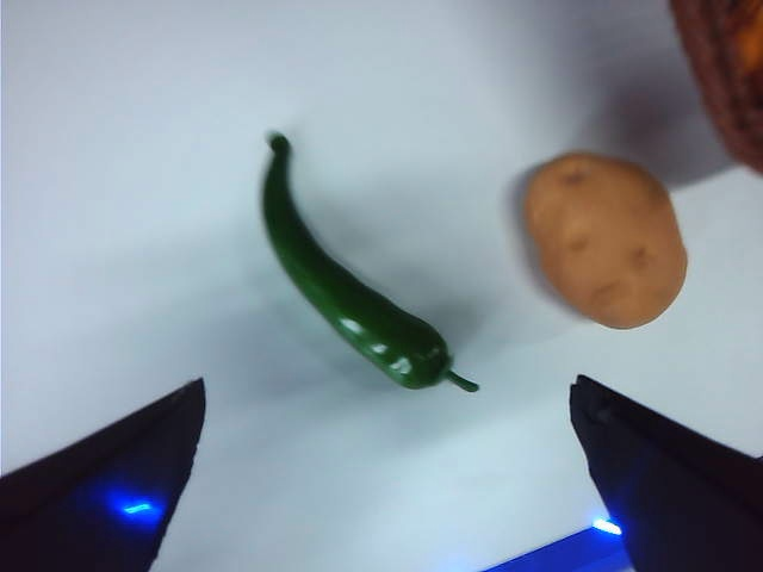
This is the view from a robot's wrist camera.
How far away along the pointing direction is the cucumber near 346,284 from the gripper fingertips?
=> ~5 in
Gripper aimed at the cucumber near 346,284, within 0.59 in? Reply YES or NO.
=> NO
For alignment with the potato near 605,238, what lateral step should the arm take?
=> right: 4 in
